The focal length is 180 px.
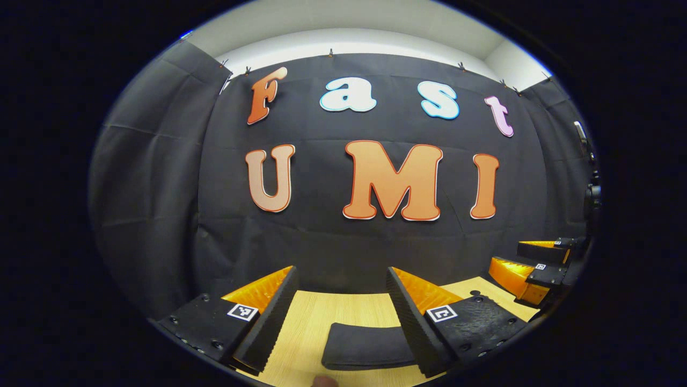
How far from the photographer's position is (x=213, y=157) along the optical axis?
675mm

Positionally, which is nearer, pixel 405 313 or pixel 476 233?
pixel 405 313

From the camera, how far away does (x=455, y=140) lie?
1.677ft

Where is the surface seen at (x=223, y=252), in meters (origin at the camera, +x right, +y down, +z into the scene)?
(-0.612, 0.325, 0.690)

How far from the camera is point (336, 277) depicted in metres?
0.69

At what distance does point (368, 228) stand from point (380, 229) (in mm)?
45

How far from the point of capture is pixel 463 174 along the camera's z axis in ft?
1.70

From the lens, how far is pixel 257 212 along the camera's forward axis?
2.361ft

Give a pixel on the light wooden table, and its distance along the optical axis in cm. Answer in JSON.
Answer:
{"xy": [333, 312], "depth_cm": 50.8}

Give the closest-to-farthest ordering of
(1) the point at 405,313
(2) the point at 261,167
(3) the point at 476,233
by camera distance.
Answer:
(1) the point at 405,313 < (3) the point at 476,233 < (2) the point at 261,167

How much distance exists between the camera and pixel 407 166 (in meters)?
0.58

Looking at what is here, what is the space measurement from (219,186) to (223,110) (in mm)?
479

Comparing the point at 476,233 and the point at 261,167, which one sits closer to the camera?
the point at 476,233

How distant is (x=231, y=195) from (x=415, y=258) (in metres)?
0.88

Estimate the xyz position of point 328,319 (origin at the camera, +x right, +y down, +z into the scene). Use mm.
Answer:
(-49, 488, 463)

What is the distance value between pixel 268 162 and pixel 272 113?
0.906ft

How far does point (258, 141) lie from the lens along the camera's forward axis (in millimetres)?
697

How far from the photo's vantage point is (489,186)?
471 mm
